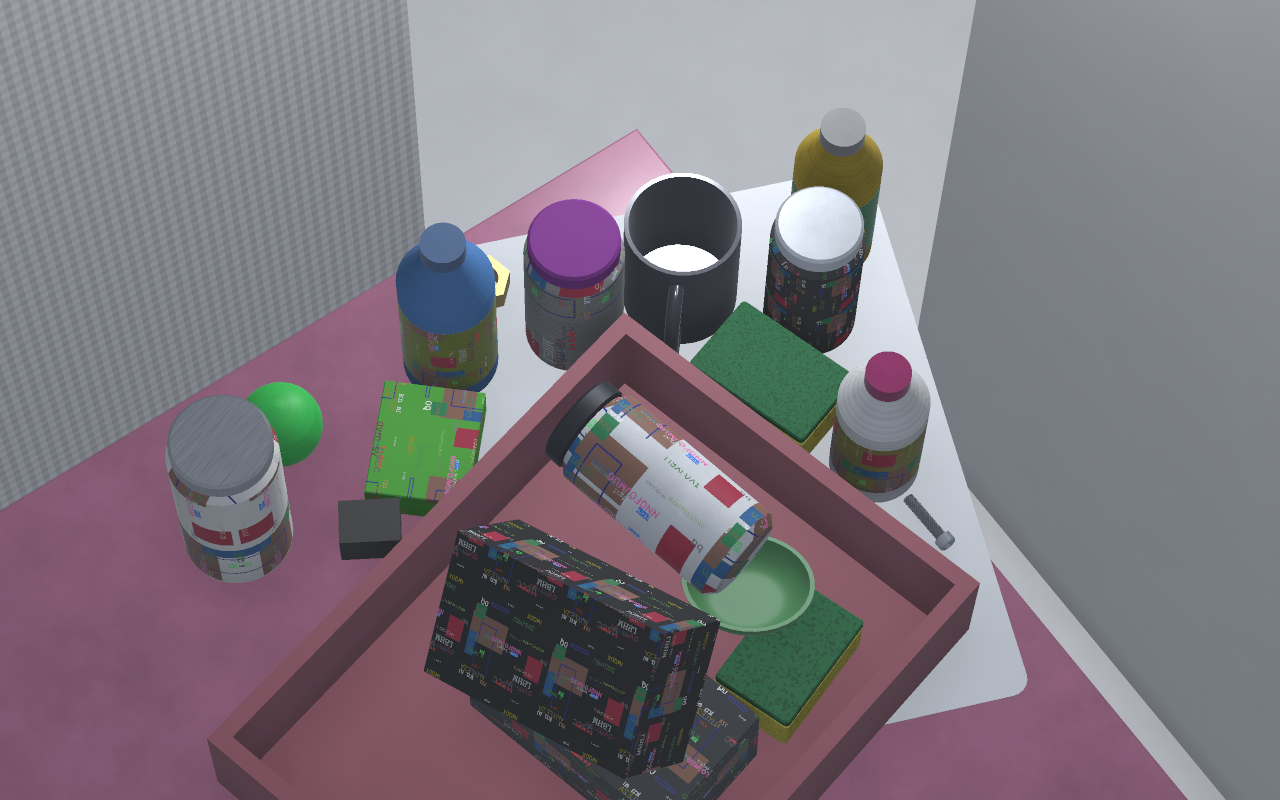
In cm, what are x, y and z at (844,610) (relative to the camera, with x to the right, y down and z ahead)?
(13.2, 13.6, 231.7)

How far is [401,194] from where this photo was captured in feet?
10.271

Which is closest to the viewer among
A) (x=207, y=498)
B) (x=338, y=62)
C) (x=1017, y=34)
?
(x=207, y=498)

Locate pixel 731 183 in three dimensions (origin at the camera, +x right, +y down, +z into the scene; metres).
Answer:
(0.089, -0.210, 3.470)

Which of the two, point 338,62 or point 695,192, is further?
point 338,62

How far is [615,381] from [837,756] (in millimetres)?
314

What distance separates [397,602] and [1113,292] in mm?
748

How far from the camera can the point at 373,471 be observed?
7.778 ft

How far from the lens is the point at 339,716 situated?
231.8 cm

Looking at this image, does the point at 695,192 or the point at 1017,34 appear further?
the point at 1017,34

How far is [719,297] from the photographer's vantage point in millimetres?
2409

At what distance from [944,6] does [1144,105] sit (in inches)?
39.08

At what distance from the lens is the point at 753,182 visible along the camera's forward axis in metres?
3.471

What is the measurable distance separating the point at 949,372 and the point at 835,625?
924 millimetres

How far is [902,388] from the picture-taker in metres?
2.287

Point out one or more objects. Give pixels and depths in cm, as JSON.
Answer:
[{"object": "sponge", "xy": [791, 665], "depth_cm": 229.9}, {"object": "block", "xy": [368, 527], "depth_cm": 235.4}]

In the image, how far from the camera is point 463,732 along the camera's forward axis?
91.12 inches

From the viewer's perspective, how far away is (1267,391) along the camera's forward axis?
2.671 meters
